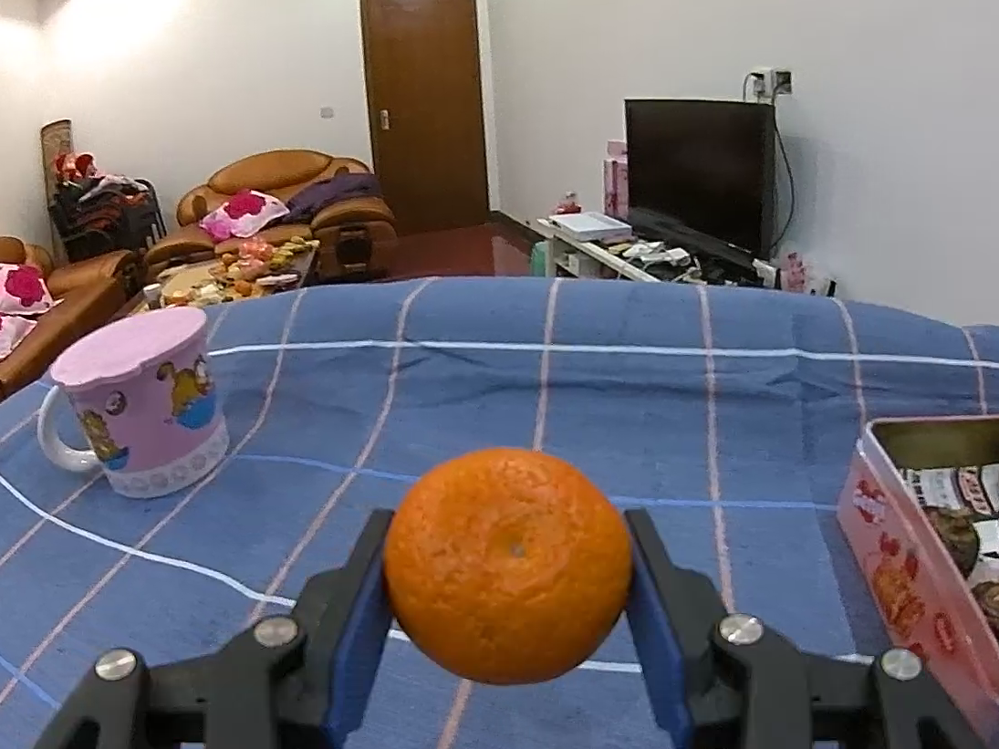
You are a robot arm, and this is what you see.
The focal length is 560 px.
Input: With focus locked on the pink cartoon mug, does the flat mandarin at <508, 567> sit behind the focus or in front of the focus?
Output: in front of the focus
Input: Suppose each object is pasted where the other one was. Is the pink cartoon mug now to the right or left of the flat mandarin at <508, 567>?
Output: right
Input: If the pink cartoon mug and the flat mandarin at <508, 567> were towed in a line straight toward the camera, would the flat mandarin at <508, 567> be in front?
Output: yes
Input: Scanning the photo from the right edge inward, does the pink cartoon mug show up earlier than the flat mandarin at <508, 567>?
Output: no
